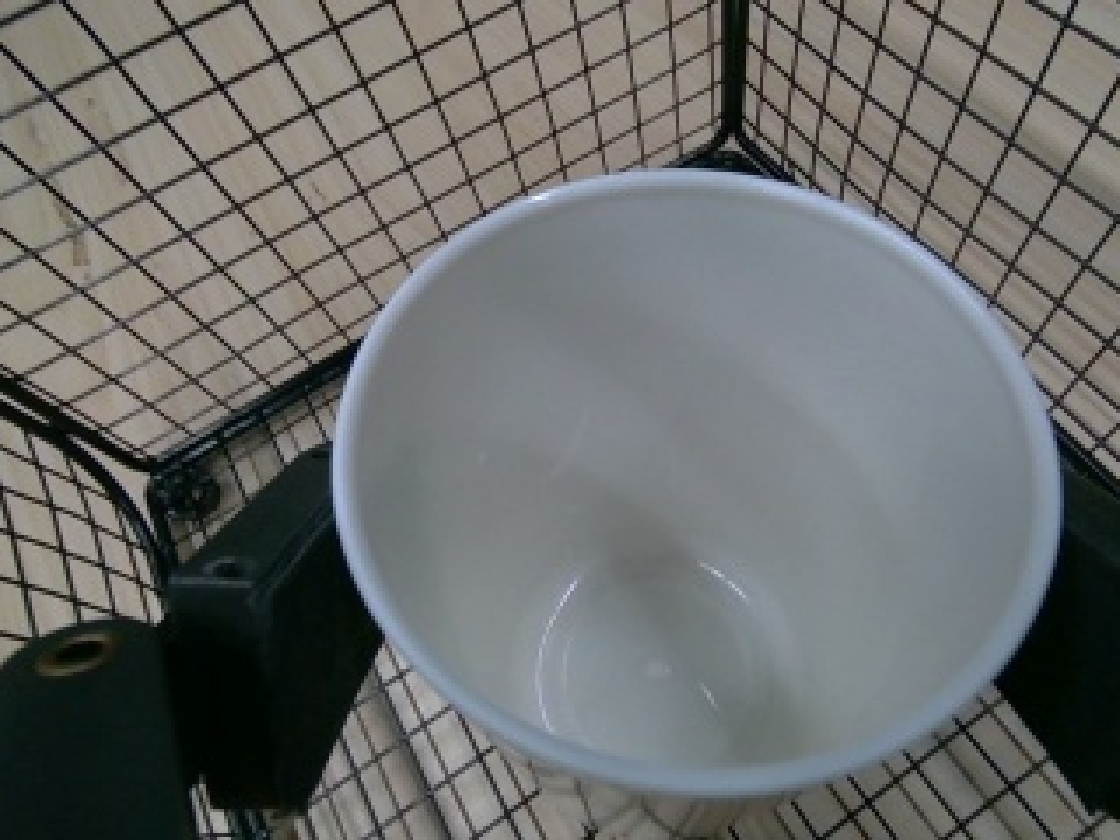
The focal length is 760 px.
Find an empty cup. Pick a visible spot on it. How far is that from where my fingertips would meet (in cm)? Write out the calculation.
Where the fingertips would meet: at (650, 464), depth ≈ 11.2 cm
Empty cup: at (691, 474), depth ≈ 11.4 cm
Ahead = object depth - fingertip depth = 11.4 - 11.2 = 0.2 cm
Right of the fingertips ≈ 0.6 cm
Down from the fingertips ≈ 0.2 cm
Straight-line distance = sqrt(ahead^2 + right^2 + down^2) = sqrt(0.2^2 + 0.6^2 + 0.2^2) = 0.7 cm
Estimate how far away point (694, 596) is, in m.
0.130
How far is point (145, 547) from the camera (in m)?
0.199
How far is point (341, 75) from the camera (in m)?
0.288
